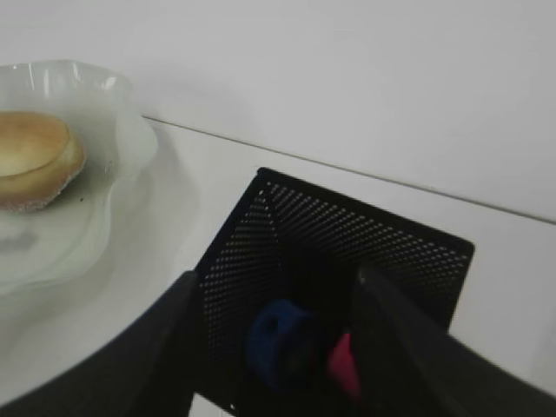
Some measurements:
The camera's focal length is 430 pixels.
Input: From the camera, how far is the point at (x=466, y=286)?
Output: 8.5 in
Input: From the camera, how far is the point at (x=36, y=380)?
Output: 9.2 in
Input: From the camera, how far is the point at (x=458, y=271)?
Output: 4.8 in
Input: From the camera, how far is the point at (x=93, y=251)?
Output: 10.7 in
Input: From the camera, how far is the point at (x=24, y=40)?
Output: 17.7 in
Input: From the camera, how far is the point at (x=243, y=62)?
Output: 13.9 in
